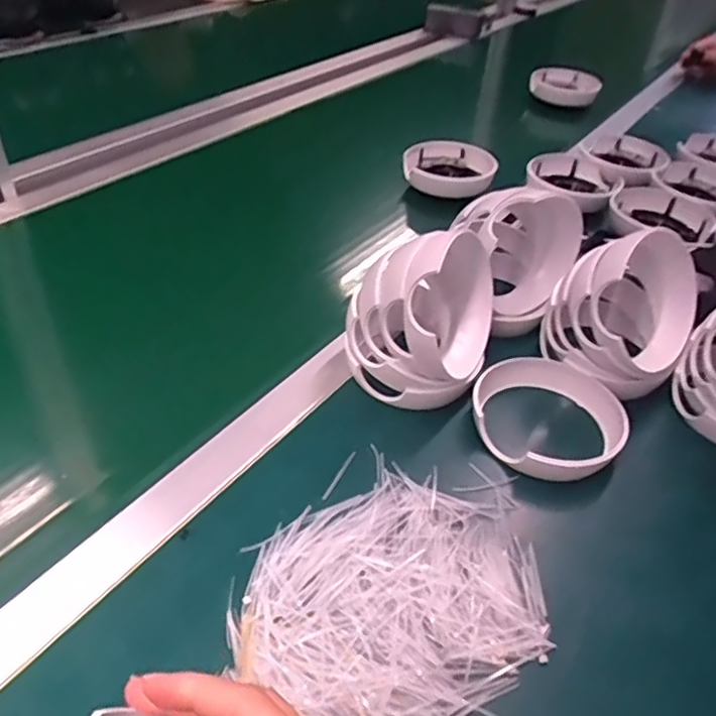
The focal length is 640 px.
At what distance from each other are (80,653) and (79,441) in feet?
2.37

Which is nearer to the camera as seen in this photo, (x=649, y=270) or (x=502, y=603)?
(x=502, y=603)

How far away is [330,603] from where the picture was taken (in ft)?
1.27

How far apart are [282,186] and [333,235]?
0.559 feet

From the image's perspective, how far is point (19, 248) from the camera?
831 millimetres

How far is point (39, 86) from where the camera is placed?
1274 millimetres

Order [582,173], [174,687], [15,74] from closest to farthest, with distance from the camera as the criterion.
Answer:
[174,687] → [582,173] → [15,74]

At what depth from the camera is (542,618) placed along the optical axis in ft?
1.29

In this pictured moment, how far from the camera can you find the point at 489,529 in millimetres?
441

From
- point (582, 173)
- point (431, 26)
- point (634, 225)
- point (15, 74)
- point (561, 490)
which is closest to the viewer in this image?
point (561, 490)

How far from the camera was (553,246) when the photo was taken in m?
0.62

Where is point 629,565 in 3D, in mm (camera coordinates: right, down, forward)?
(185, 141, 437)

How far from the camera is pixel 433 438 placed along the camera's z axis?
50.7 cm

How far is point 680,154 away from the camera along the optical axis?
958 millimetres

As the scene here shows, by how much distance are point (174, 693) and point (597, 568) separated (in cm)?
30.5

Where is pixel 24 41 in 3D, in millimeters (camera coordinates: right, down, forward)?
(-639, -606, 1230)

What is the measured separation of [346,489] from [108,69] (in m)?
1.29

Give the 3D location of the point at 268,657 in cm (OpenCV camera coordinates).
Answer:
(-5.0, 16.8, 35.9)

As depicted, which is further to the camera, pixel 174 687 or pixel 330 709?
pixel 330 709

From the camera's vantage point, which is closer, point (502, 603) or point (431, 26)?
point (502, 603)

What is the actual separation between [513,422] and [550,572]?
0.17 metres

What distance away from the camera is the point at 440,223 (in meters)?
0.83

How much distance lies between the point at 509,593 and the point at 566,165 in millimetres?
647
